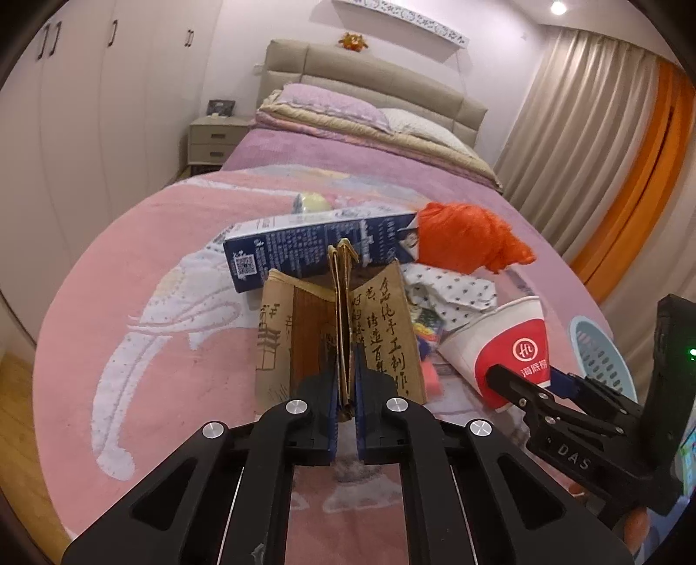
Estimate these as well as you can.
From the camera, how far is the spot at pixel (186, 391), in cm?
approx. 13.1 centimetres
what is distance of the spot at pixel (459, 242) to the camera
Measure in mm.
approx. 200 millimetres
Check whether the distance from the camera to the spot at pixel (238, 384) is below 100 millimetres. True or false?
false
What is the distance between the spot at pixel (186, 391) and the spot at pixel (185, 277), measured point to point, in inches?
approx. 3.8 inches
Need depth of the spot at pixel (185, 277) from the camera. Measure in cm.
approx. 18.5 centimetres
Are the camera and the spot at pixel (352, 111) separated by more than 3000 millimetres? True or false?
false
